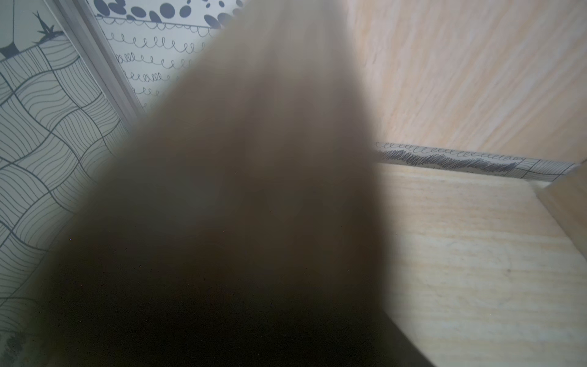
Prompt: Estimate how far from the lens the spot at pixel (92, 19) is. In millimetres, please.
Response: Approx. 306 millimetres.

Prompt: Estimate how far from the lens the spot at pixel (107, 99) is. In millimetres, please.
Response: Approx. 373 millimetres.

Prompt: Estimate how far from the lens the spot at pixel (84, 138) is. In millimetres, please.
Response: Approx. 341 millimetres.

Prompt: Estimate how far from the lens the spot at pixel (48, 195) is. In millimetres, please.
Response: Approx. 296 millimetres.

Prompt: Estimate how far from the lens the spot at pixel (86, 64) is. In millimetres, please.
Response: Approx. 330 millimetres.

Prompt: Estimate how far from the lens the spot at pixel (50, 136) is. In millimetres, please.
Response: Approx. 292 millimetres.

